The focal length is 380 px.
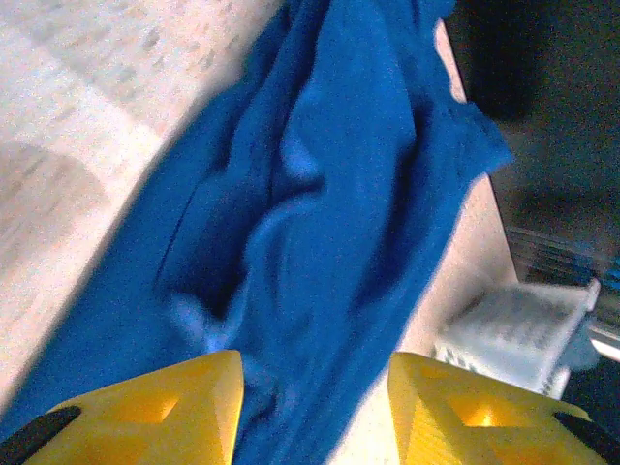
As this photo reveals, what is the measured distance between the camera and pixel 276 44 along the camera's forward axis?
0.498ft

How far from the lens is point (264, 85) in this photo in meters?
0.146

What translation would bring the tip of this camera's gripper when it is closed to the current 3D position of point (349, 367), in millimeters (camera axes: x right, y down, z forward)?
(24, 52, 145)

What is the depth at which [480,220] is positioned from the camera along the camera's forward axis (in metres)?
0.390

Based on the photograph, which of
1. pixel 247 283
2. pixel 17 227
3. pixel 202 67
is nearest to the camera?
pixel 17 227

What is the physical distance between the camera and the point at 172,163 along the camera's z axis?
13.6cm

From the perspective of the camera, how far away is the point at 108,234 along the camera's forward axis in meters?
0.129

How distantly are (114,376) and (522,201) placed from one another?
39.1cm

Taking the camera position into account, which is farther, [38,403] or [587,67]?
[587,67]

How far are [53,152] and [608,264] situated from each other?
1.670 feet

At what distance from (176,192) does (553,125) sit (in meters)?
0.272

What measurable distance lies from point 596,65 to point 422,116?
0.107 metres

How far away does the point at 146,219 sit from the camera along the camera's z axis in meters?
0.136

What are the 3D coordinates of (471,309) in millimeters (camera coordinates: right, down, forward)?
(189, 91, 440)

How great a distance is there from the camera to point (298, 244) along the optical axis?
0.610 feet

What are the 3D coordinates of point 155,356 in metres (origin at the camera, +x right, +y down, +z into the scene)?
(-0.062, 0.050, 0.150)

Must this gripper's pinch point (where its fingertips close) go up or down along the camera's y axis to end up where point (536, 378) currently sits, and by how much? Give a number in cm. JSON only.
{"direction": "down", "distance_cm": 8.7}

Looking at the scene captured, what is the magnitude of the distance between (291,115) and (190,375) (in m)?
0.104

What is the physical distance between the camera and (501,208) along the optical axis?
420mm

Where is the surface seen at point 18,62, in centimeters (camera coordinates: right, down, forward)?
(-7.8, -4.5, 10.0)

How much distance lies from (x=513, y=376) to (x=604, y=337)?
37.0 centimetres

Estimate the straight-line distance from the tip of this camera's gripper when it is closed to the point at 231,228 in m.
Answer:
0.079

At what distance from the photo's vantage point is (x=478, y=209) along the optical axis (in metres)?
0.377

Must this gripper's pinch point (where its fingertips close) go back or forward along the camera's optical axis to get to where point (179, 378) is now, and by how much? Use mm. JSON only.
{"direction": "back", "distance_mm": 19}

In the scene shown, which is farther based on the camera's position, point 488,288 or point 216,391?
point 488,288

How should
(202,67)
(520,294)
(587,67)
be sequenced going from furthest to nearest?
(520,294) → (587,67) → (202,67)

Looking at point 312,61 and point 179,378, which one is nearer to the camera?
point 179,378
